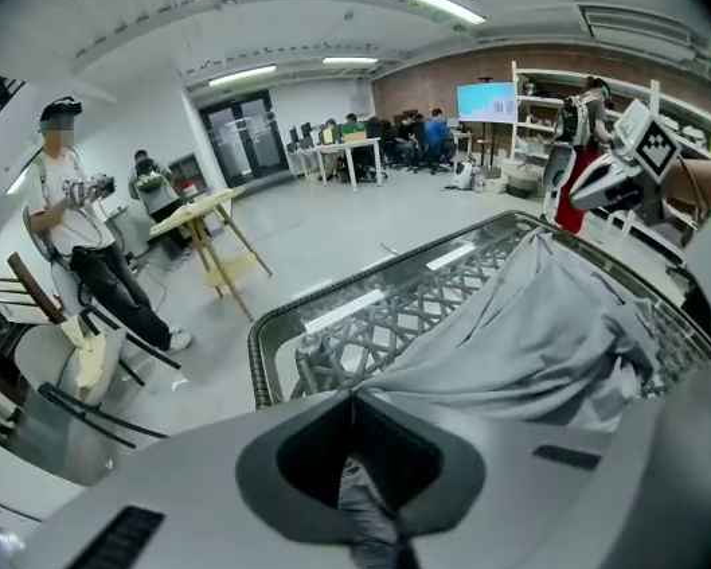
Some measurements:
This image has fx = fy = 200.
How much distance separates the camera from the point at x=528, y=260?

I'd estimate 26.5 centimeters.

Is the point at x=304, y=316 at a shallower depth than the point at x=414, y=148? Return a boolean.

true

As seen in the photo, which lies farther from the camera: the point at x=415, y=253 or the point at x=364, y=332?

My answer is the point at x=415, y=253.

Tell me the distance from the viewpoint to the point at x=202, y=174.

I'd say 244.5 centimeters.

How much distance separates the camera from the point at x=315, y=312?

25.9 centimeters or so.

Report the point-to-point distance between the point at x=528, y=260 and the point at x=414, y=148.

I'd say 418.7 centimeters.

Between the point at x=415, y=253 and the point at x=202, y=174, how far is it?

Looks like 362.5 centimeters.

